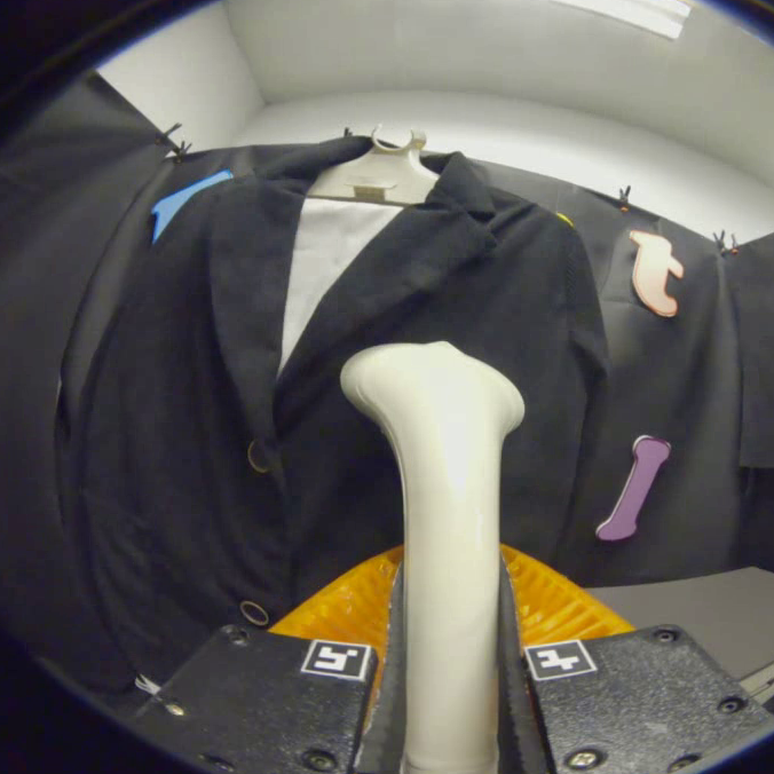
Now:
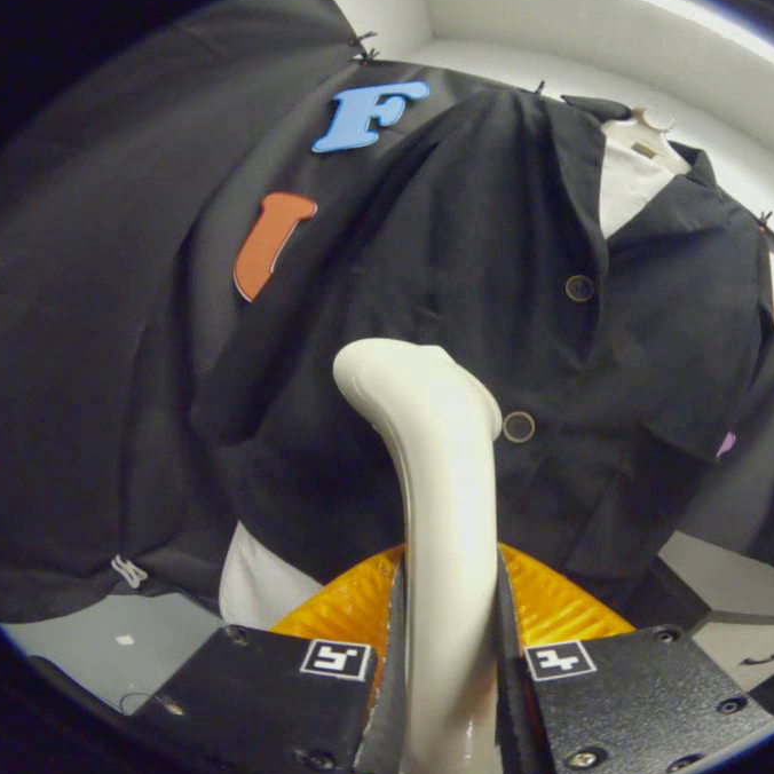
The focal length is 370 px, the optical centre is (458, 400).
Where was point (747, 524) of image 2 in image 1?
[718, 528]
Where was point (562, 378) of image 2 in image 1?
[262, 565]
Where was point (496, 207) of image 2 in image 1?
[160, 374]
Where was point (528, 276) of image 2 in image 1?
[200, 452]
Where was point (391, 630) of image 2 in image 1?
on the gripper
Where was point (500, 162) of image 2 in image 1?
[167, 304]
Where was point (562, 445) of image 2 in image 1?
hidden
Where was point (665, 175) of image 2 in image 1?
[387, 217]
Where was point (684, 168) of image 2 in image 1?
[426, 193]
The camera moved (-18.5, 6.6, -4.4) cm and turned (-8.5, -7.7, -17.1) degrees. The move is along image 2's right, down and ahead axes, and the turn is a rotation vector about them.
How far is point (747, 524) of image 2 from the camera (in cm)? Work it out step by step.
In image 1: (718, 528)
Lens distortion: too large to triangulate
Depth ≈ 80.4 cm
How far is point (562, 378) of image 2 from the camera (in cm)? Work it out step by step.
In image 1: (262, 565)
Lens distortion: too large to triangulate
Depth ≈ 24.4 cm
